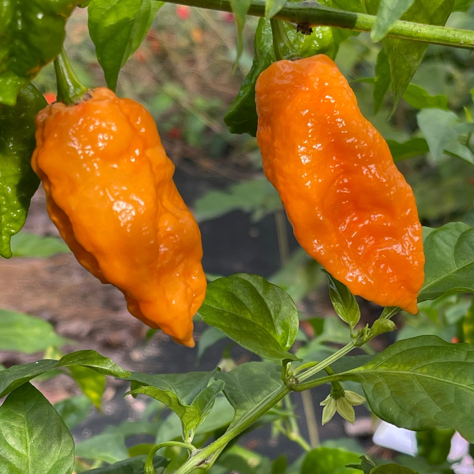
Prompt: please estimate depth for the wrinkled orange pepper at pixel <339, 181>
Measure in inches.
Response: I'd say 8.5 in.

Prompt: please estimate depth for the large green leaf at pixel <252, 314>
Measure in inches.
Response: I'd say 9.3 in.

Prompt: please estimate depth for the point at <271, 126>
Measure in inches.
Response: I'd say 8.5 in.

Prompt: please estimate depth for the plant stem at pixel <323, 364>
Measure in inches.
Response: I'd say 9.1 in.

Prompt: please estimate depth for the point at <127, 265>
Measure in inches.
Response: I'd say 8.1 in.

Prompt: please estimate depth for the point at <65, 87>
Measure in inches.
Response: I'd say 8.5 in.

